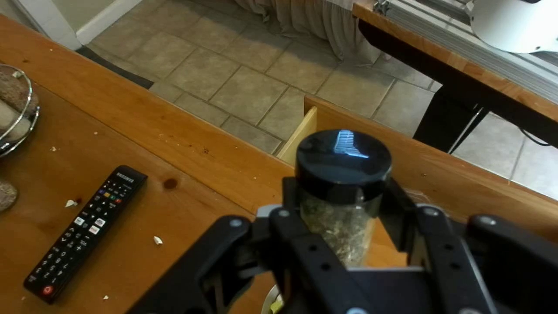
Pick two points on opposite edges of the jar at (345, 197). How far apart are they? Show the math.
True size ≈ 3.8 cm
Opposite edges: (297, 183), (378, 207)
Apparent size = √((378 - 297)² + (207 - 183)²) = 84 px
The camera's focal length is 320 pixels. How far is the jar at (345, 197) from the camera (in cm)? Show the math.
Depth = focal length × true size / apparent size = 320 × 3.8 / 84 = 14.5 cm
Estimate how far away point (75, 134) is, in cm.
46.9
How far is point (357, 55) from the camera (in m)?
1.690
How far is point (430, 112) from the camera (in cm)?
80.1
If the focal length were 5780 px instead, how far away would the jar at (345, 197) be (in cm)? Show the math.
Depth = focal length × true size / apparent size = 5780 × 3.8 / 84 = 261.5 cm
